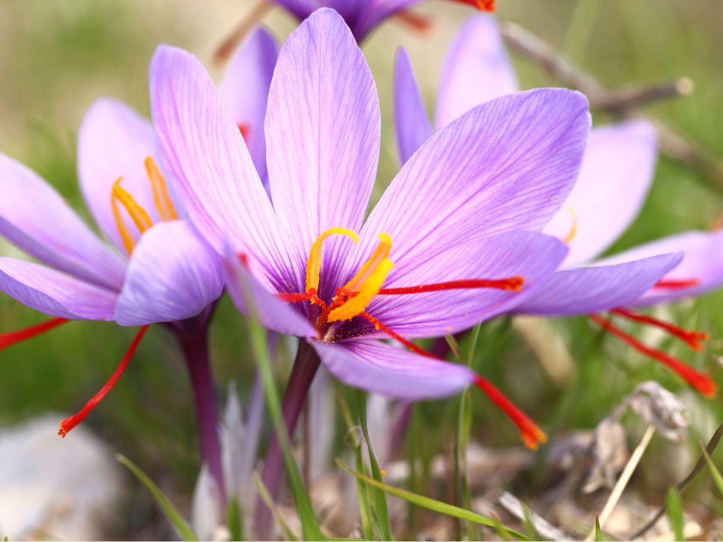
Operator: Estimate the distance between the camera and the red stigma seen at 459,285. Measure in mm. No need to be exact. Reply in plain English.
Robot: Close to 152mm.
Operator: For the purple crocus flower seen at 585,203 and the red saffron thread seen at 662,358, which is farther from the camera? Reply in plain English.
Robot: The purple crocus flower, it's more distant.
Operator: Estimate the camera's range to the purple stem seen at 202,391. Measure in mm. No need to be exact. Reply in plain English.
Robot: Depth: 182mm.
Operator: nearer the camera? the spot at 168,436 or the crocus petal seen at 322,134
Reply in plain English.
Robot: Closer: the crocus petal seen at 322,134
Operator: Range to the spot at 147,349? Measure in mm. No need to be exact. Reply in plain English.
Robot: 246mm or so.
Operator: Which one is less deep in the scene, the spot at 431,261 or the spot at 13,317? Reply in plain English.
Robot: The spot at 431,261.
